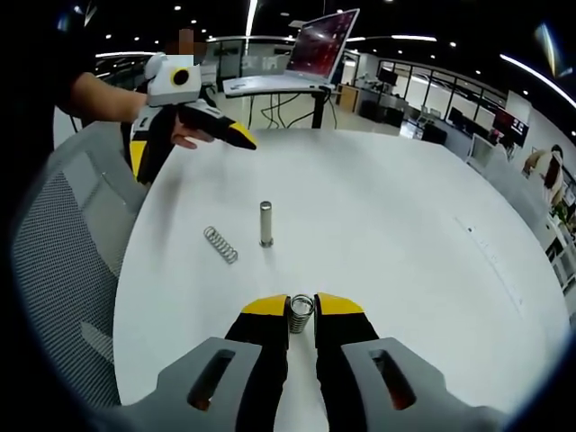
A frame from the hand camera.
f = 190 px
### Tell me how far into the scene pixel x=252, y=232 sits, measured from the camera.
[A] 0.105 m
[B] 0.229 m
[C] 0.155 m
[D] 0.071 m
[B]

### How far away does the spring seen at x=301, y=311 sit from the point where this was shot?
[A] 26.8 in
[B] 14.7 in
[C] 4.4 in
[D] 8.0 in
[C]

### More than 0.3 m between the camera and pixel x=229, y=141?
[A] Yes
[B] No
[B]

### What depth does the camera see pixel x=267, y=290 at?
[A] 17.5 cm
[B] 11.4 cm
[A]

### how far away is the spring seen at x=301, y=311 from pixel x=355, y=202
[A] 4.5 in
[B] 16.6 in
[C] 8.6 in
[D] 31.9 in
[C]

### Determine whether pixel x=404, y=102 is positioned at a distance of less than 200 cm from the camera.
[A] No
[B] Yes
[A]

